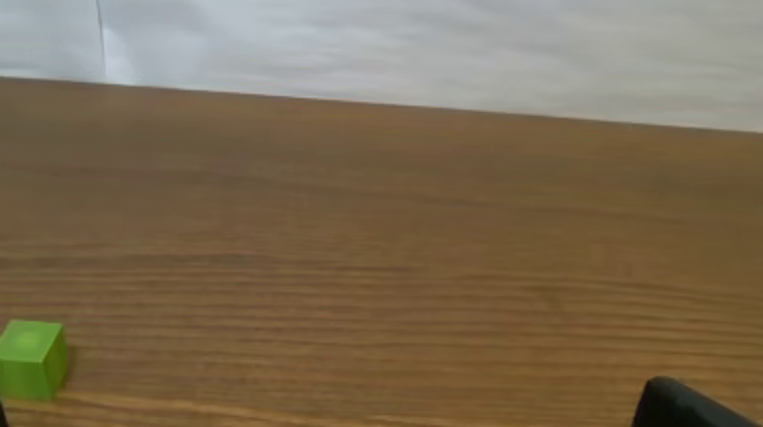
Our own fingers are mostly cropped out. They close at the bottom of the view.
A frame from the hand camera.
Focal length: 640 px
fingertip-to-green cube at column 28, row 357 lateral offset: Left: 13.8cm.
